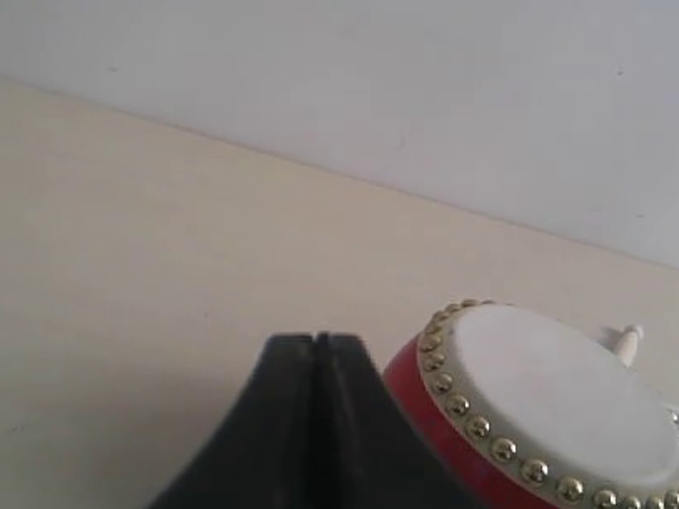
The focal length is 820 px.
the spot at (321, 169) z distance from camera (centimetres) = 56.5
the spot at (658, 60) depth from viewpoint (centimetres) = 52.5
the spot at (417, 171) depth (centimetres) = 56.5
